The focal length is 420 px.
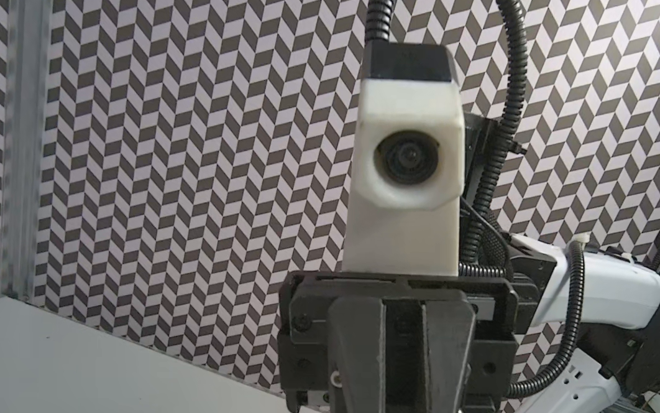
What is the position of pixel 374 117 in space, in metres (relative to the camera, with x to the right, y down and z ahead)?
(0.014, -0.022, 0.122)

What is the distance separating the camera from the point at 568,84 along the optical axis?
0.599m

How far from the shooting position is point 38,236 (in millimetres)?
818

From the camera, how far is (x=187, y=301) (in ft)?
2.573

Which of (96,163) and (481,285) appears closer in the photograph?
(481,285)

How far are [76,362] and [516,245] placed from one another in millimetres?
643

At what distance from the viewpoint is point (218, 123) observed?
2.372ft

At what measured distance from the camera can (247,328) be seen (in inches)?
30.30

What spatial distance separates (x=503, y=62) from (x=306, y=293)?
0.578 m

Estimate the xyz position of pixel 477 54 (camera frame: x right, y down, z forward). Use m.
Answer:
(0.221, -0.202, 0.622)

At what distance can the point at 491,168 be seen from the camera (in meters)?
0.204

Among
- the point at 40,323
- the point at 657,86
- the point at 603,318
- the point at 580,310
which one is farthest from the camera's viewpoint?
the point at 40,323

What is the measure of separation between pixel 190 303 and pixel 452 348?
2.370 feet

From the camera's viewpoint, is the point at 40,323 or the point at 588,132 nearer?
the point at 588,132

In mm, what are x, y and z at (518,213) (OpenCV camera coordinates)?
(306, 10, 637)

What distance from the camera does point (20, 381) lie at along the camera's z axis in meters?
0.594

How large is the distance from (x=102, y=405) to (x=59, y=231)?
335 millimetres

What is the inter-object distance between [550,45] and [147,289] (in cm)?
75.5

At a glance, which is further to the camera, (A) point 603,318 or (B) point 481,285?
(A) point 603,318

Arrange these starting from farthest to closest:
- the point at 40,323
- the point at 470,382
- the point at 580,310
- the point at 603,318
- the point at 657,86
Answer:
the point at 40,323 → the point at 657,86 → the point at 603,318 → the point at 580,310 → the point at 470,382

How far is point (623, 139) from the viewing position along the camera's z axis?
590mm

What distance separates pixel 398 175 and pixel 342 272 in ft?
0.175

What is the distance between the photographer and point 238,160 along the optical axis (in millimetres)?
726
